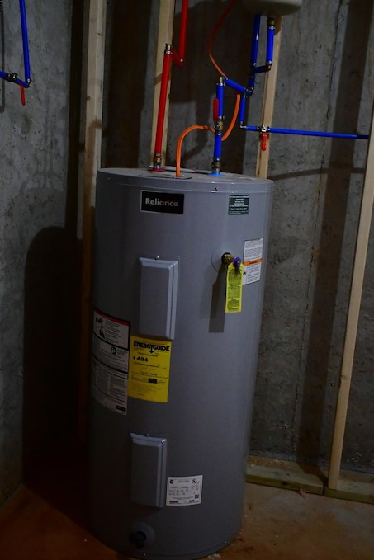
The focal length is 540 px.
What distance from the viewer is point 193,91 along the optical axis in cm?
216

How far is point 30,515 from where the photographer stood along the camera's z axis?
6.37ft

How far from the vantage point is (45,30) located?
1.90 metres

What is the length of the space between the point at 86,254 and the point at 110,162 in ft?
1.44

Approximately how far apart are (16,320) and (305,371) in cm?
121

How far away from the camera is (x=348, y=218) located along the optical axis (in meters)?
2.15

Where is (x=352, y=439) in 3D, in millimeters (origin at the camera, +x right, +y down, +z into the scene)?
(702, 677, 2317)

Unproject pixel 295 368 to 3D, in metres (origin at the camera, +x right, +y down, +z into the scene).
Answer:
(0.46, 0.38, 2.31)

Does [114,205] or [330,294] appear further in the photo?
[330,294]

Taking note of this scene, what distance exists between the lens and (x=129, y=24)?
85.1 inches

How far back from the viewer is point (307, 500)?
7.05ft

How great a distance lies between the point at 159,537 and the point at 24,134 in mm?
1415

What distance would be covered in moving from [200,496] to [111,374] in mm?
492

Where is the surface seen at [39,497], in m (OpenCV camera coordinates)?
(-0.56, 0.82, 2.04)

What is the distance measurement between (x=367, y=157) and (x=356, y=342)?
77 centimetres

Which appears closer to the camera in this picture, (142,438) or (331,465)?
(142,438)

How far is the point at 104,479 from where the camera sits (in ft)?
5.90

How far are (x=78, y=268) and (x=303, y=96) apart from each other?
1176 mm

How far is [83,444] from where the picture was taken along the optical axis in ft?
7.70

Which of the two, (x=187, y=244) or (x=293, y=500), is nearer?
(x=187, y=244)

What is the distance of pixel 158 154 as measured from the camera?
1.82 metres
